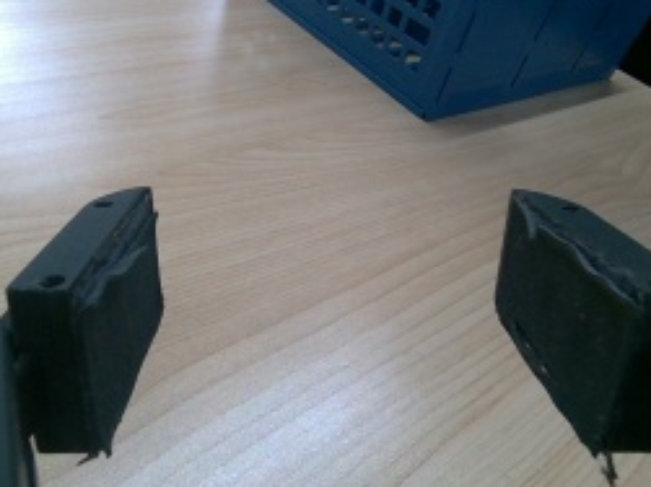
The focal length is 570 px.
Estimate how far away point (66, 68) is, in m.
0.334
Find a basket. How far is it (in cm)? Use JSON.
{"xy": [447, 42], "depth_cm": 34.6}
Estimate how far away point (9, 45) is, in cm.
34.0
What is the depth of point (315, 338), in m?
0.228
